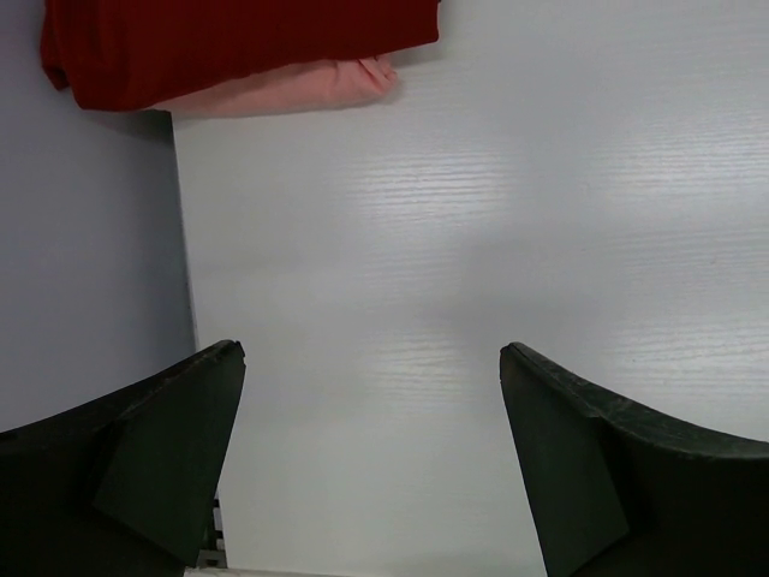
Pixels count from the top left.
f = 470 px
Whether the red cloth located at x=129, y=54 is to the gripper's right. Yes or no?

no

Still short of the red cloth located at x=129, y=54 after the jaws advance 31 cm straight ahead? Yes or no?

no

